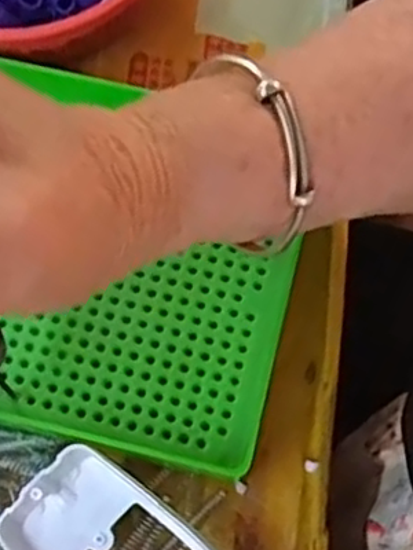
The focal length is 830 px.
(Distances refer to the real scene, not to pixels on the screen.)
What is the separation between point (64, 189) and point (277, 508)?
18.1 centimetres

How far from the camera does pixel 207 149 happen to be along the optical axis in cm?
23.2

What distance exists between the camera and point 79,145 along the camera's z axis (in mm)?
211

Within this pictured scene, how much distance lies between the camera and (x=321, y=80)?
0.26 meters

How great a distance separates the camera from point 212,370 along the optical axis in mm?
335

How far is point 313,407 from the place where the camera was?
0.34m

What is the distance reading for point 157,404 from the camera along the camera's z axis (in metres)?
0.33

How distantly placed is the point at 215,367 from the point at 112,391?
43 mm

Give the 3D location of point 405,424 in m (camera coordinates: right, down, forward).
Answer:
(0.089, 0.067, 0.372)

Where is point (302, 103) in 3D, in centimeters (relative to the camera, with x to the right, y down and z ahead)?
(2.8, -5.0, 24.9)

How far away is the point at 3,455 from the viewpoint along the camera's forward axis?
318 mm

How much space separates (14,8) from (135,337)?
156mm

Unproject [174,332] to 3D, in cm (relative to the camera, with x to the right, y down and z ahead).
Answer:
(-1.3, 2.4, 34.0)

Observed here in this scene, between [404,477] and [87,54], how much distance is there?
241mm

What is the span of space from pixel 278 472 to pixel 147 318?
0.08 meters

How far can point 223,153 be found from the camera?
0.766 feet

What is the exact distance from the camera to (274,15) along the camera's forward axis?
0.41 m
